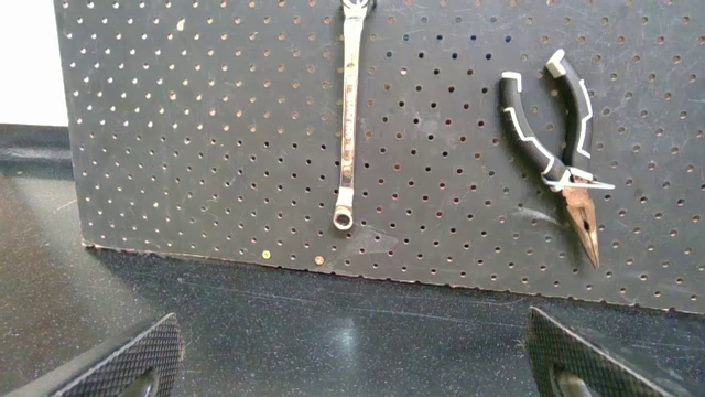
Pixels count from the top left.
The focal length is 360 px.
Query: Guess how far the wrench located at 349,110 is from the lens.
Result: 29.3 cm
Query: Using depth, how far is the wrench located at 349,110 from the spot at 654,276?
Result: 28.7 cm
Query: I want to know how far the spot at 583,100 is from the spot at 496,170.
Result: 7.9 cm
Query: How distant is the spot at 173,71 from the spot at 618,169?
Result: 38.2 cm
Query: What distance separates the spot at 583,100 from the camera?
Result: 26.8 cm
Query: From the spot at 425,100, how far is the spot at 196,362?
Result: 26.6 cm
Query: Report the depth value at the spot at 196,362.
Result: 25.8 cm
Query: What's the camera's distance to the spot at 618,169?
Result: 27.8 cm
